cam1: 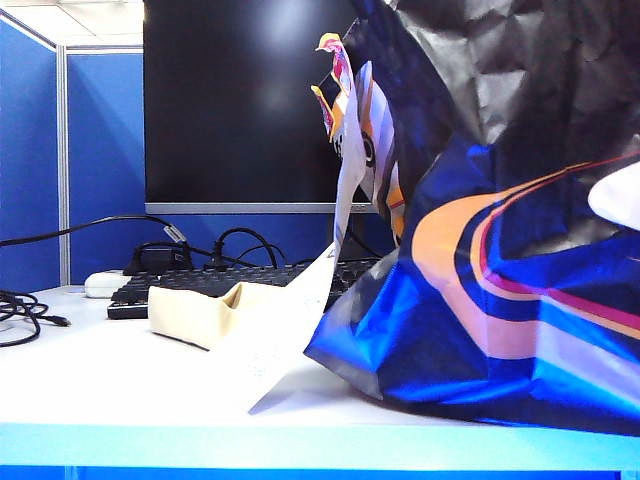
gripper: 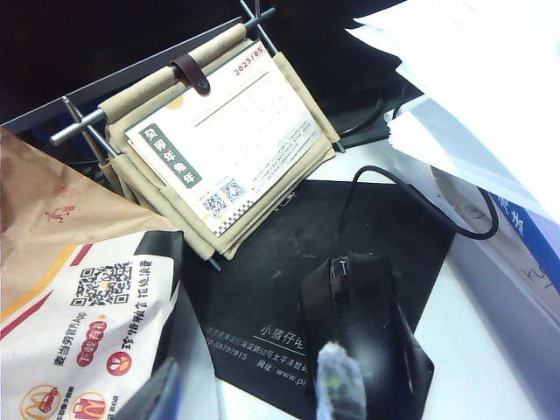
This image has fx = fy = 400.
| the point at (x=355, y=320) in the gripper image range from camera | 21 cm |
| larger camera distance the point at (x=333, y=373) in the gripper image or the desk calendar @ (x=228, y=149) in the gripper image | The desk calendar @ (x=228, y=149) in the gripper image |
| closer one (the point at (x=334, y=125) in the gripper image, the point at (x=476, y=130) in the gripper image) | The point at (x=476, y=130) in the gripper image |
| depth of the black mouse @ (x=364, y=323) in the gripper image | 21 cm |
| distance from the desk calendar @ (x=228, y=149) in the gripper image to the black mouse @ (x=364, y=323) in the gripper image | 21 cm |
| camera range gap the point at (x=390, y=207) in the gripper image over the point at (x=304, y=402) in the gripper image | 10 cm |
